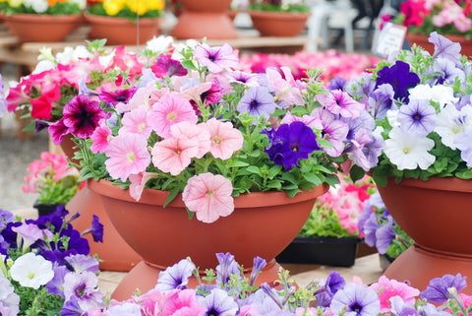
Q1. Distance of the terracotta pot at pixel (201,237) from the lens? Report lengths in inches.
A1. Close to 65.7 in.

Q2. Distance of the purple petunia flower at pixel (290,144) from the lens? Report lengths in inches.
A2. Close to 63.6 in.

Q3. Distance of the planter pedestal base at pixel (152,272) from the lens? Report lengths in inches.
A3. Close to 69.3 in.

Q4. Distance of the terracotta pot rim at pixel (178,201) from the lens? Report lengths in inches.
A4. Close to 64.5 in.

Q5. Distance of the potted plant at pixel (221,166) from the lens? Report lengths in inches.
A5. Close to 63.3 in.

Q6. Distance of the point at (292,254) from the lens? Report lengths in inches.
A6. Close to 83.7 in.

